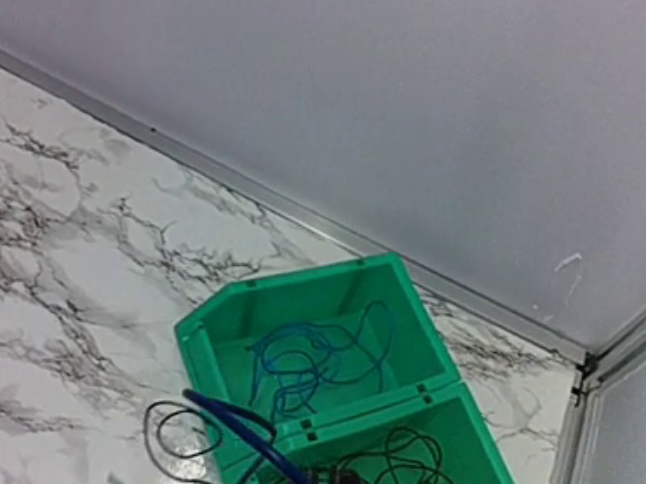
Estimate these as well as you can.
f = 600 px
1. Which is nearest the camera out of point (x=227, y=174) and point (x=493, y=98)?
Point (x=493, y=98), I think.
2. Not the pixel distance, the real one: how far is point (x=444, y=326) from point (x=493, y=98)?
Close to 21.8 centimetres.
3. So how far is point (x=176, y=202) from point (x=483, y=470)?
The distance is about 36.0 centimetres.
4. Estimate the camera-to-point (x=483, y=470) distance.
About 39.9 centimetres.
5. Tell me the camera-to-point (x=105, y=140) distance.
Depth: 58.6 centimetres.
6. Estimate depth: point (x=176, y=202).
It's about 56.0 centimetres away.
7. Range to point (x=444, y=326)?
54.9 centimetres.
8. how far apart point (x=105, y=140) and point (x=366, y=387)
~35.7 centimetres
